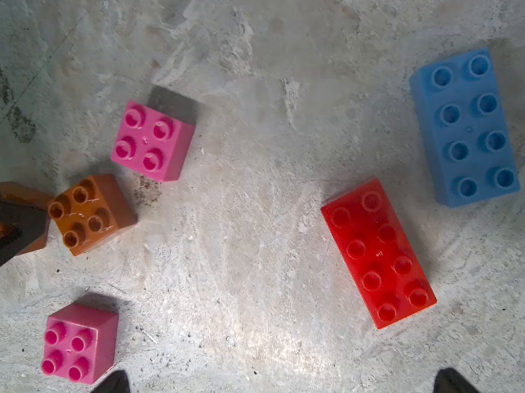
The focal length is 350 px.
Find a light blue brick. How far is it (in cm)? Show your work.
Location: (453, 87)
Endpoints: (448, 60), (480, 200)
Size in pixels = √((480 - 448)² + (200 - 60)²) = 144 px
True size ≈ 6.1 cm
Distance = focal length × true size / size in pixels = 350 × 6.1 / 144 = 14.8 cm
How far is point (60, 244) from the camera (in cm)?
20.6
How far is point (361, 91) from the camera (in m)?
0.179
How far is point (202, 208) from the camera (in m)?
0.194
